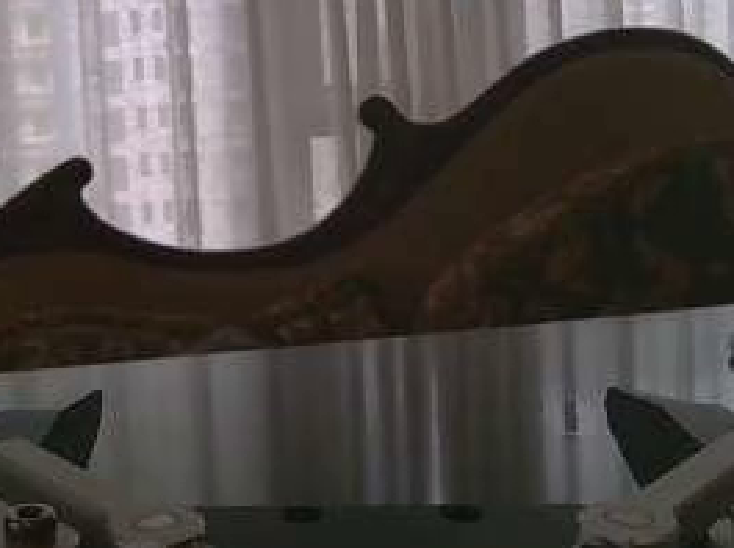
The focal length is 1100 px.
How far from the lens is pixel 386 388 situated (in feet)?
2.002

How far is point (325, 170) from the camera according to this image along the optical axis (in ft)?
8.401

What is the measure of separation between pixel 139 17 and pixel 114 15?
0.184 ft

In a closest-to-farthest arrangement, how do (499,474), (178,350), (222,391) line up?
(499,474) < (222,391) < (178,350)

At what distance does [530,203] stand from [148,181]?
963 millimetres

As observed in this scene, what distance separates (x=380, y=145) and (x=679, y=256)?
54.7cm

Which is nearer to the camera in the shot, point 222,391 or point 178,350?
point 222,391

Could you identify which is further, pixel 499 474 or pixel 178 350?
pixel 178 350

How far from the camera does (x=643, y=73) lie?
2.052 meters

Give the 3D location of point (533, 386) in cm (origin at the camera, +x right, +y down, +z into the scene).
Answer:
(8.8, 5.9, 59.9)

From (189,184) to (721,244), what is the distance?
1.198 metres

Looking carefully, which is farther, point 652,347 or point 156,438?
point 652,347

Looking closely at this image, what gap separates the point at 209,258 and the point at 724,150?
0.901 m

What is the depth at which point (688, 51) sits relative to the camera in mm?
2079

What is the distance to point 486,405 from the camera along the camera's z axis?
57.0 cm

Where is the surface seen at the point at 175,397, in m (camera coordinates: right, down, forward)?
(-0.103, 0.065, 0.589)

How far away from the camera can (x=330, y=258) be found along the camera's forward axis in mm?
1940

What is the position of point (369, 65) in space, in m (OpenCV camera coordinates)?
(0.004, -0.499, 2.562)

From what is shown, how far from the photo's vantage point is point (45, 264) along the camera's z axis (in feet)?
6.021

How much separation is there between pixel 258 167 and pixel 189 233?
0.727 feet

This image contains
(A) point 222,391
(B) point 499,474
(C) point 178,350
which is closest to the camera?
(B) point 499,474

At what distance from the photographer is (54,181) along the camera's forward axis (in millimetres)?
1858

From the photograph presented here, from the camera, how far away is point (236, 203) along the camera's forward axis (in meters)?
2.517
